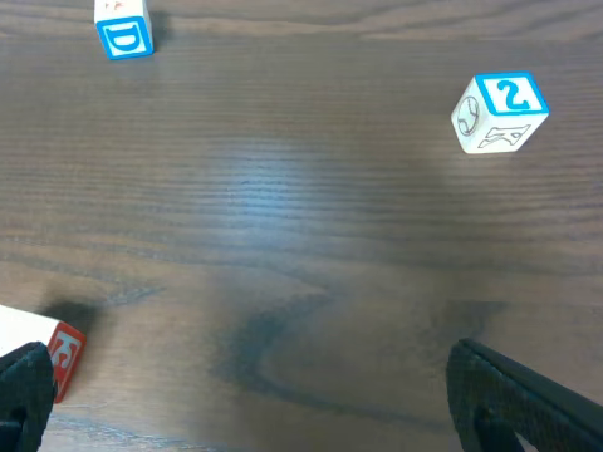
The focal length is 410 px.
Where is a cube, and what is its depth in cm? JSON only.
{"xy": [500, 113], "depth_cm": 19.9}
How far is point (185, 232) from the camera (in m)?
0.207
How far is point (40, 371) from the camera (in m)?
0.092
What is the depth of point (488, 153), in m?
0.224
